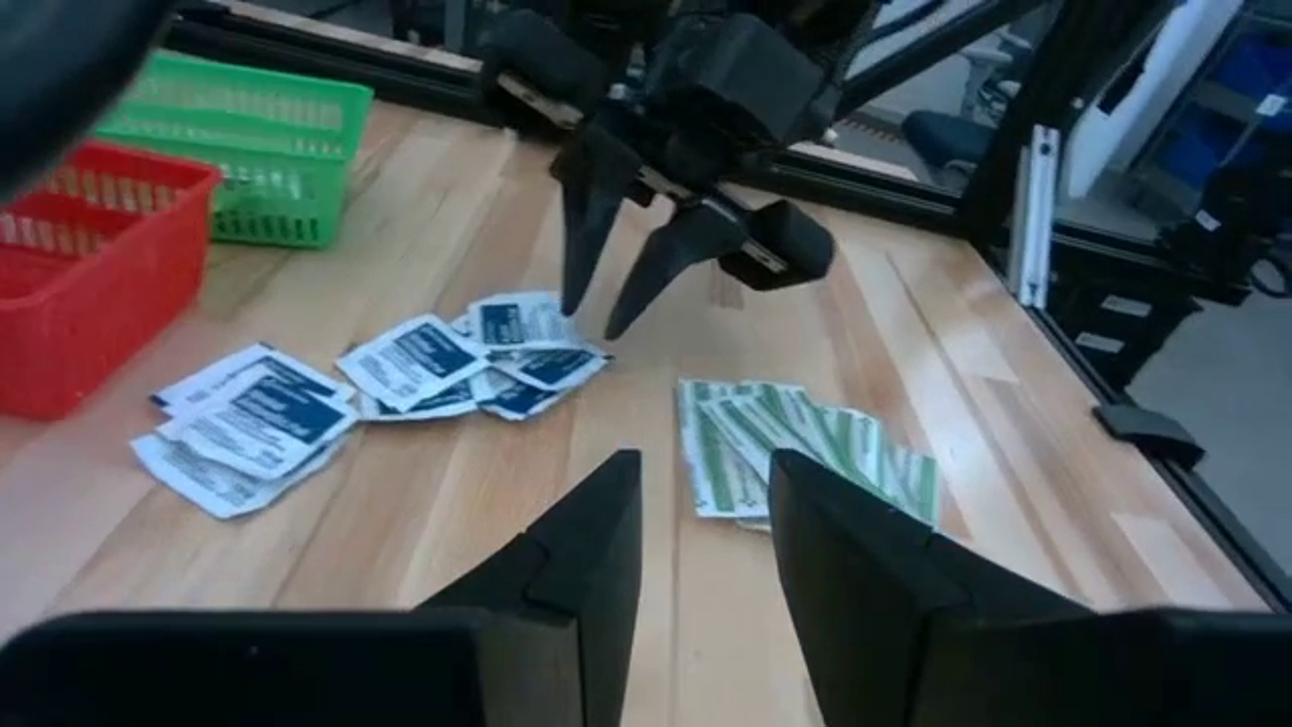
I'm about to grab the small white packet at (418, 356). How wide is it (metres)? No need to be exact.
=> It's about 0.05 m across.
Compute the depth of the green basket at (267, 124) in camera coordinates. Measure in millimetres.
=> Its depth is about 382 mm.
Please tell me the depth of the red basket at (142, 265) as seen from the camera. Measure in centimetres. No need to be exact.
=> I'd estimate 23 cm.
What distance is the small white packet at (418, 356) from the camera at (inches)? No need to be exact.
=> 11 in from the camera.
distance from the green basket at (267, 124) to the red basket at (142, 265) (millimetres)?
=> 187 mm
